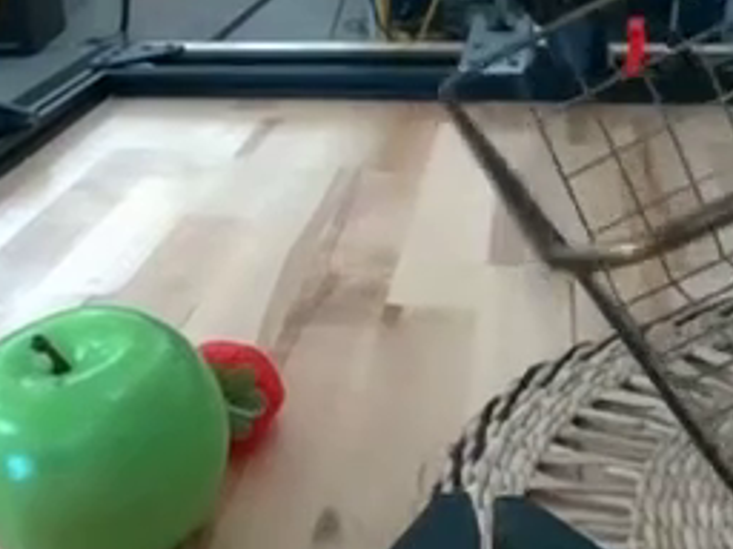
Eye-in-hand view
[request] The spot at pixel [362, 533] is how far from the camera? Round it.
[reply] 28 cm
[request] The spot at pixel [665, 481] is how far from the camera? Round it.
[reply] 26 cm
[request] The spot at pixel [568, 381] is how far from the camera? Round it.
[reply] 31 cm
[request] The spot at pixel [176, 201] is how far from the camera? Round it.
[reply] 50 cm
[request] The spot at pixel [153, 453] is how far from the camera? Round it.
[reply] 24 cm
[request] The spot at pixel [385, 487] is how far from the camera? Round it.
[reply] 29 cm
